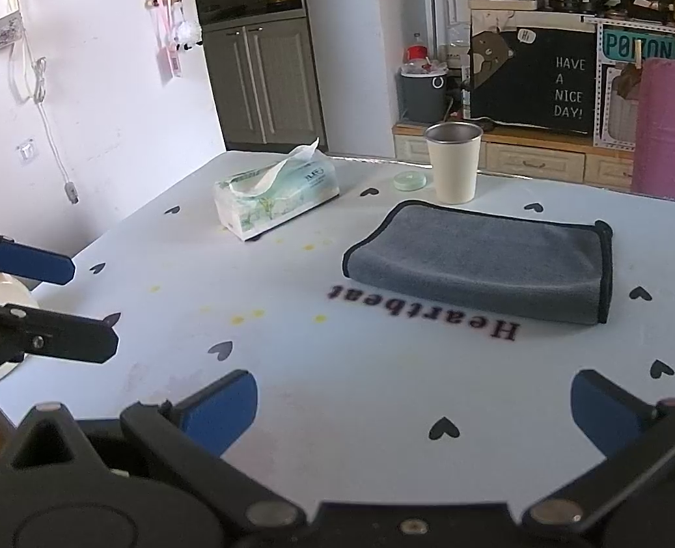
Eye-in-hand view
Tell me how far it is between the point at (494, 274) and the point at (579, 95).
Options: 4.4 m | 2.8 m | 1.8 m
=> 1.8 m
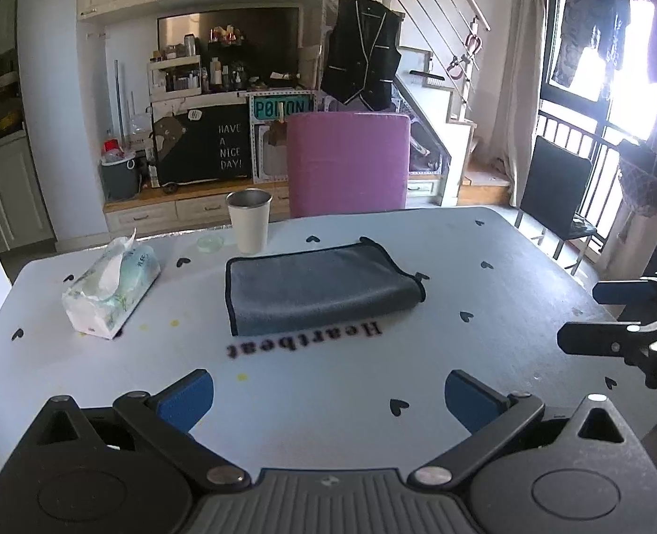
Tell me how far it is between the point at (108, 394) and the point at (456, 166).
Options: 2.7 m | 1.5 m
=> 2.7 m
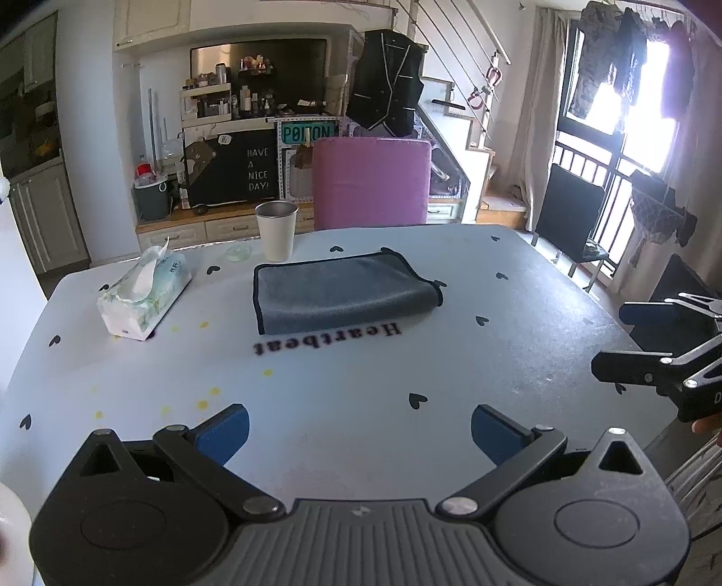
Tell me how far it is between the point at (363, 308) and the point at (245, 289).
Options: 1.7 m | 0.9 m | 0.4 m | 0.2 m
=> 0.2 m
